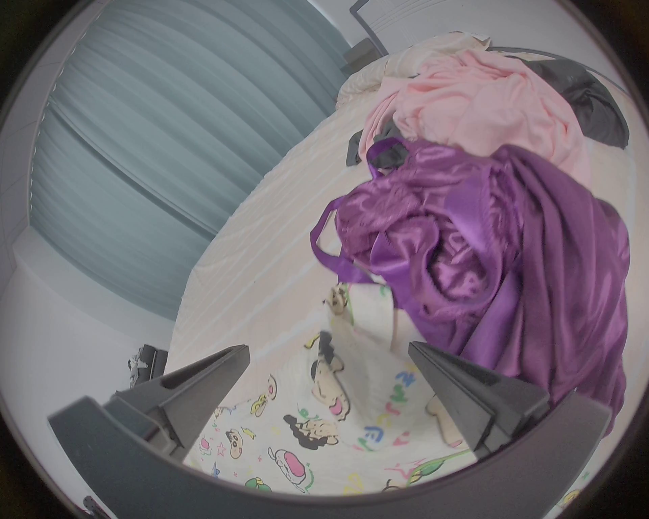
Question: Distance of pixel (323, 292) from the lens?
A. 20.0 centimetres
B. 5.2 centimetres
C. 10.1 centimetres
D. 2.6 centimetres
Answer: A

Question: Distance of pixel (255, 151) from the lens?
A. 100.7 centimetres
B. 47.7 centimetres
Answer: A

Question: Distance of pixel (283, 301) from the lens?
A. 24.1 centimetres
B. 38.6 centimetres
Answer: A

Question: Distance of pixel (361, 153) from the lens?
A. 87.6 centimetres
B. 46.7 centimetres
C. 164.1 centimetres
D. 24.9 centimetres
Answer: D

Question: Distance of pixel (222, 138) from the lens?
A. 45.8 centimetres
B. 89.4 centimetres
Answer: B

